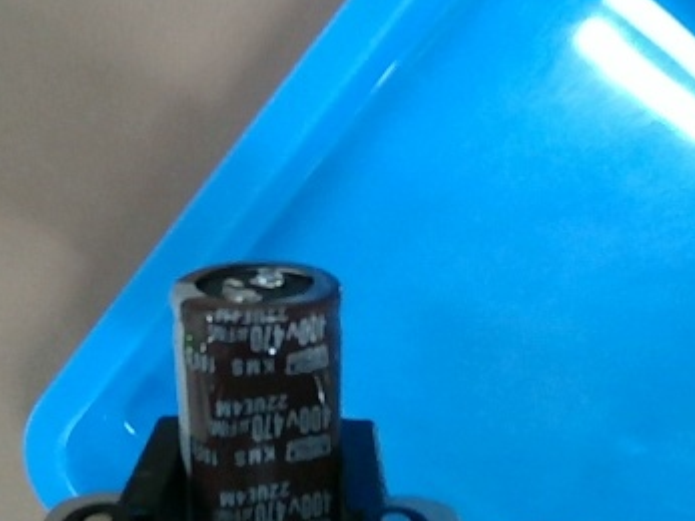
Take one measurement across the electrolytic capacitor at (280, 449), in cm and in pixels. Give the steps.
Real size ≈ 2.9 cm
Edges: (181, 449), (339, 449)
Size in pixels = 339 − 181 = 158 px
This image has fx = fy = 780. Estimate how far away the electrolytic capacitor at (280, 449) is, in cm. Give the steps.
Depth = focal length × real size / size in pixels = 780 × 2.9 / 158 = 14.3 cm
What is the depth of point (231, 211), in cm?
21.2
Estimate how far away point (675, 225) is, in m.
0.231
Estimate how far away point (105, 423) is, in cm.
24.9
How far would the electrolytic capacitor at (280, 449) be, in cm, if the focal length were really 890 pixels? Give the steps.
Depth = focal length × real size / size in pixels = 890 × 2.9 / 158 = 16.3 cm
